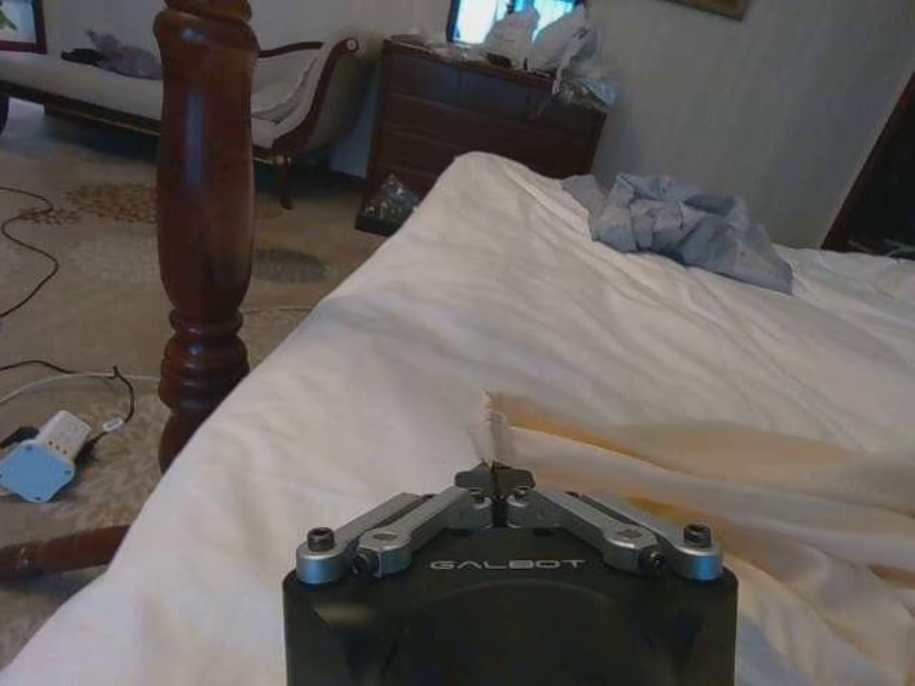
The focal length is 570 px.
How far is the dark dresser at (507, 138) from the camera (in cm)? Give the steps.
True size ≈ 113.0 cm
Edges: (376, 122), (593, 150)
Apparent size = sqrt((593 - 376)^2 + (150 - 122)^2) = 219 px
Distance from the camera = focal length * true size / apparent size = 570 * 113.0 / 219 = 294.1 cm
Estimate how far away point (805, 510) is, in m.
0.286
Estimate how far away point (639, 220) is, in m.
1.022
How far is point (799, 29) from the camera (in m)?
3.012
